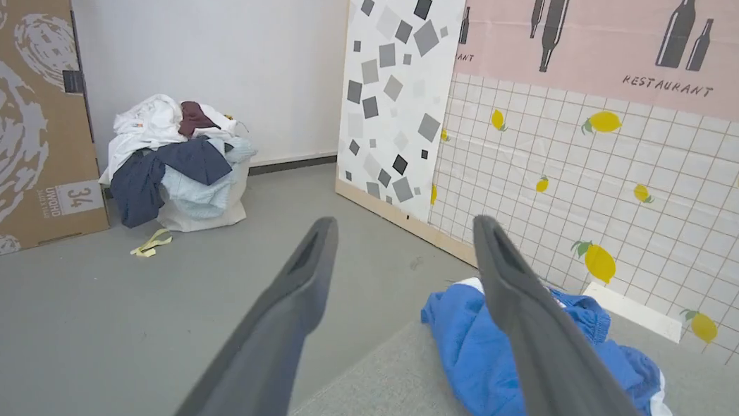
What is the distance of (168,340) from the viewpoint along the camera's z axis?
0.832 m

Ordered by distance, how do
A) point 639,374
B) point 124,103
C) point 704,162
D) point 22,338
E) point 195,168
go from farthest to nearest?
point 124,103 → point 195,168 → point 22,338 → point 704,162 → point 639,374

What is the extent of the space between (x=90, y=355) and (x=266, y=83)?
4.233 ft

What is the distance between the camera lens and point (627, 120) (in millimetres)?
767

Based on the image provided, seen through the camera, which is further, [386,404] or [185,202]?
[185,202]

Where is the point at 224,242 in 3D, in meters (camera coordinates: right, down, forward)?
(-0.509, 0.119, 1.242)

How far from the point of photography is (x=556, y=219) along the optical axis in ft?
3.100

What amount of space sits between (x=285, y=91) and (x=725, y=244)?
1736 mm

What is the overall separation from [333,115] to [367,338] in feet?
4.571

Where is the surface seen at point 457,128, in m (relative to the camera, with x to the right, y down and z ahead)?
(0.291, -0.263, 1.108)

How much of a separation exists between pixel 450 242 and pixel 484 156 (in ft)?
1.151

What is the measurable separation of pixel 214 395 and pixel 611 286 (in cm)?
107.8

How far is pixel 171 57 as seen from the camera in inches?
53.87

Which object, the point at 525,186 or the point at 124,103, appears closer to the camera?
the point at 525,186

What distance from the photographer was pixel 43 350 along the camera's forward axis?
778 mm

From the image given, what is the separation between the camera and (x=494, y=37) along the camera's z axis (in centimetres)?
95.1

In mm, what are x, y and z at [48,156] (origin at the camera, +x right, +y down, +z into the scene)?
(-977, -158, 1065)

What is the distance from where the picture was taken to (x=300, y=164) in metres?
1.982

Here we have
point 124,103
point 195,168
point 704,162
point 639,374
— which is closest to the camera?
point 639,374

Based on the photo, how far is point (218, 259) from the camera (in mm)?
1145

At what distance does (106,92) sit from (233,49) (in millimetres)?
509

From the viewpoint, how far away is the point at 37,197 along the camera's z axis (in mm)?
1084

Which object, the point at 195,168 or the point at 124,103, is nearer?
the point at 195,168
